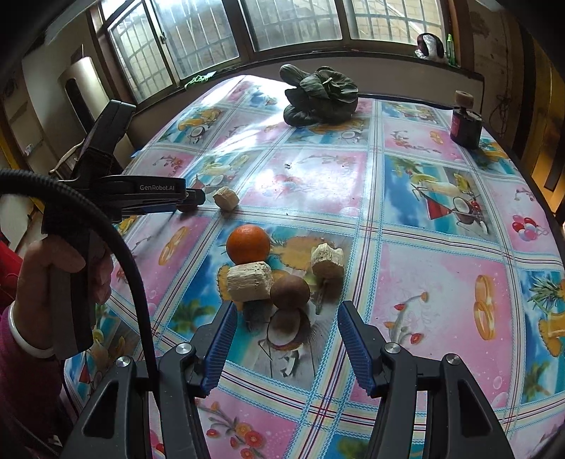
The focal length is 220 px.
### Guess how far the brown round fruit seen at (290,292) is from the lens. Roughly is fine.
5 in

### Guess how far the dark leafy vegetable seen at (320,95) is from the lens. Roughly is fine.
12 in

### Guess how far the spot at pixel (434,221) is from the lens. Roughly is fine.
7 in

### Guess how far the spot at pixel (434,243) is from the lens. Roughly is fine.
6 in

